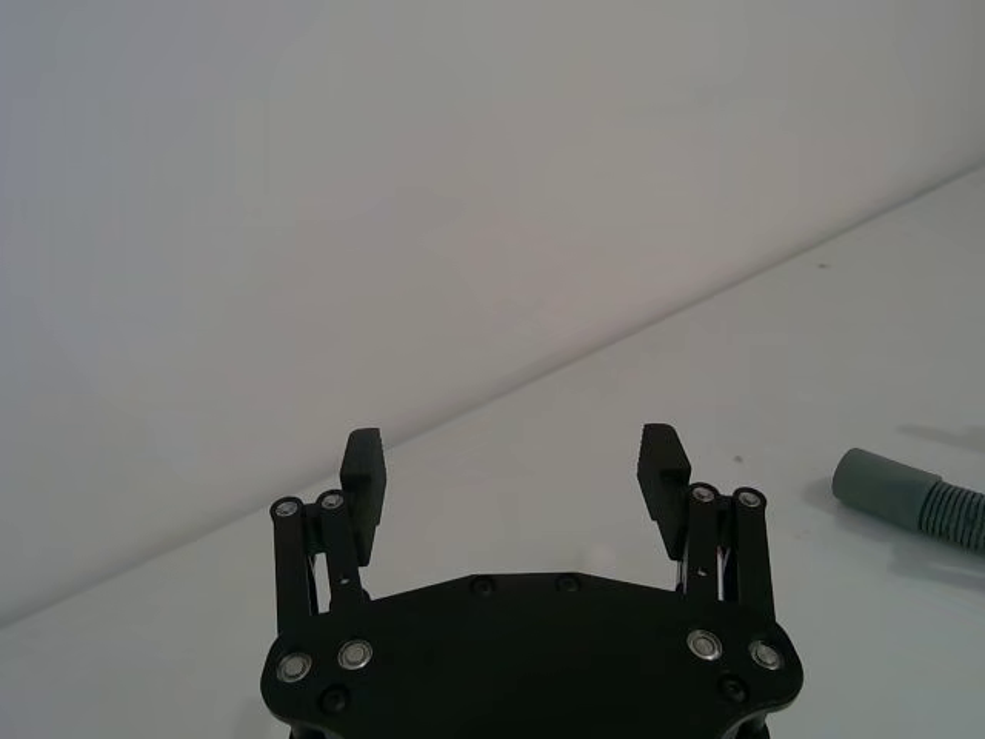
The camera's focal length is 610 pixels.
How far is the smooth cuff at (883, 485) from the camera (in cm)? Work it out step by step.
Actual span ≈ 2.6 cm
Edge pixels: (874, 512), (892, 460)
Span in the image = √((892 - 874)² + (512 - 460)²) = 55 px
Depth = focal length × actual span / span in the image = 610 × 2.6 / 55 = 28.8 cm
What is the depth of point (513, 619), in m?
0.10
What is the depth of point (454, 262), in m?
0.40
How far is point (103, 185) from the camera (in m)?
0.28
